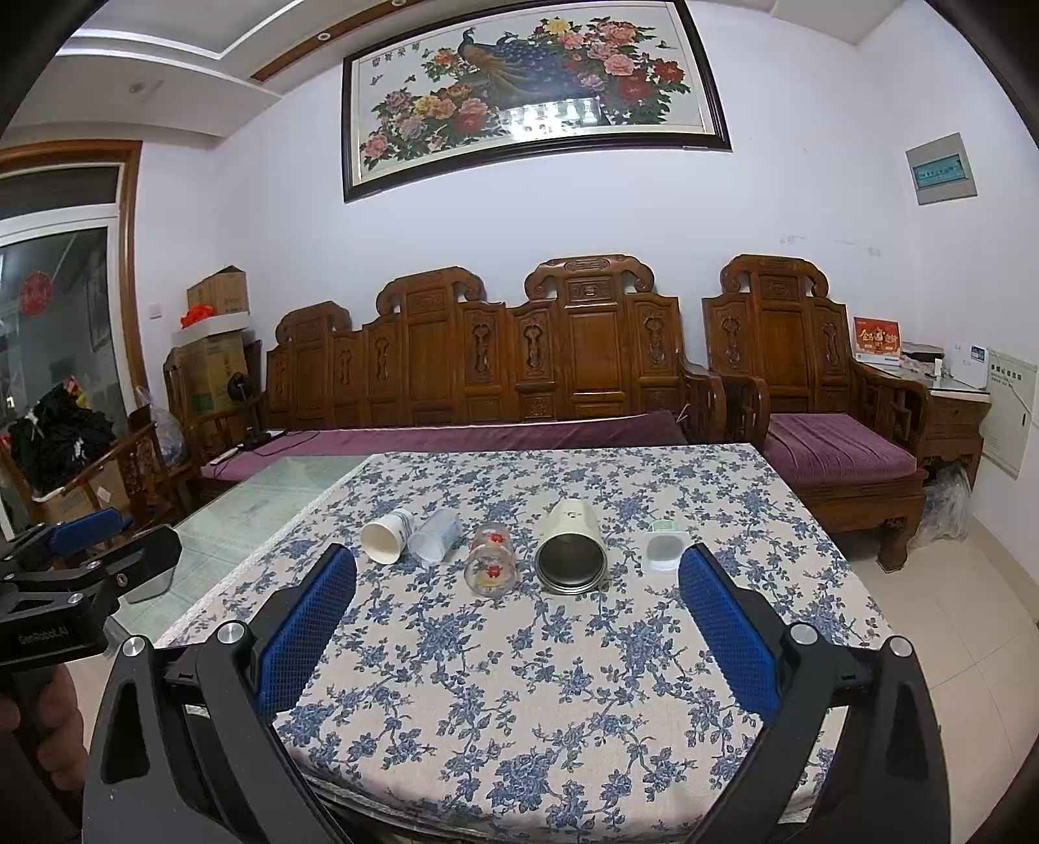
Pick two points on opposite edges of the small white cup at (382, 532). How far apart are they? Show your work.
Actual size ≈ 6.8 cm
Opposite edges: (367, 523), (406, 545)
Size in pixels = √((406 − 367)² + (545 − 523)²) = 45 px
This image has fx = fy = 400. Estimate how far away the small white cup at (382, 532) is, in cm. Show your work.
Distance = focal length × actual size / size in pixels = 400 × 6.8 / 45 = 60.4 cm
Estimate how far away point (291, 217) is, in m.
1.712
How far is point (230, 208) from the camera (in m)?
1.761
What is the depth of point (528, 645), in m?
0.408
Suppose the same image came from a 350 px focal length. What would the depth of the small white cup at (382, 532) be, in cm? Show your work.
Distance = focal length × actual size / size in pixels = 350 × 6.8 / 45 = 52.9 cm
